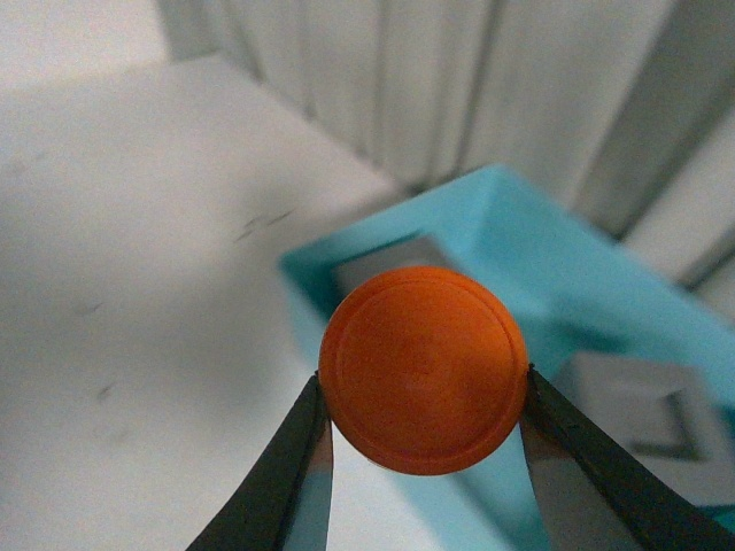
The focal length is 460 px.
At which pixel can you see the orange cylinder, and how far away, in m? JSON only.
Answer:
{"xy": [423, 370], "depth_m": 0.093}

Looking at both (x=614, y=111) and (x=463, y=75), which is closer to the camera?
(x=614, y=111)

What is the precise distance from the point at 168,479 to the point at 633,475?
1.046 ft

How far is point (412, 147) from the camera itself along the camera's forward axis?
473mm

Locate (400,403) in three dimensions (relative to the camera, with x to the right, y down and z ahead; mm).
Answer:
(6, 24, 91)

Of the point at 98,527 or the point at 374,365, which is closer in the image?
the point at 374,365

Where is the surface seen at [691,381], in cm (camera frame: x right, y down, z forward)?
(22.3, 6.9, 31.2)

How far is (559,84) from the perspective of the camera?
327 millimetres

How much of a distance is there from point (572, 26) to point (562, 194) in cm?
13.0

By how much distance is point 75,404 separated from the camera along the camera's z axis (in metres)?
0.341

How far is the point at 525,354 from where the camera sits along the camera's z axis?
9.3cm

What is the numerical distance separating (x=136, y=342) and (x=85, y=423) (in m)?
0.075

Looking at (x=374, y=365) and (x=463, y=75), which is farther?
(x=463, y=75)

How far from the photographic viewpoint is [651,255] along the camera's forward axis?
0.334m

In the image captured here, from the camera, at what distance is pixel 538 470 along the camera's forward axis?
0.086m

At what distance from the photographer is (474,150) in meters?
0.411

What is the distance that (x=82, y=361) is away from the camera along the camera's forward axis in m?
0.369

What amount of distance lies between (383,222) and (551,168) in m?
0.144
